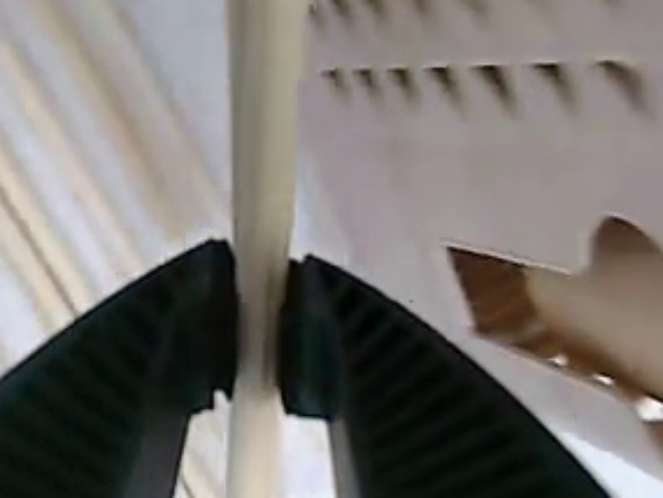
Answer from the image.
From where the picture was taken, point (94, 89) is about 23.2cm away.
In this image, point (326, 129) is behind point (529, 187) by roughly 6.4cm.
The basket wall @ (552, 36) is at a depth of 14.7cm.
